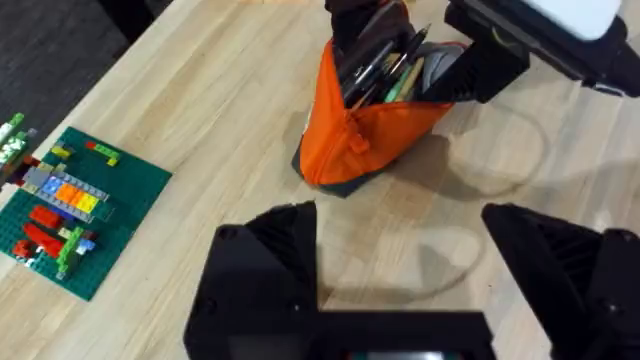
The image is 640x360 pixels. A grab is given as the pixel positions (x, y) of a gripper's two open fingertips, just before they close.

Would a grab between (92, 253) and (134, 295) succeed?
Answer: No

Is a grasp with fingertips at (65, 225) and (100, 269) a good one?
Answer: Yes

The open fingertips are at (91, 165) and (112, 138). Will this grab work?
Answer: Yes

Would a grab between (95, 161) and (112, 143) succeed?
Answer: Yes

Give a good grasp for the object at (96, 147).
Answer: [[97, 163], [113, 142]]

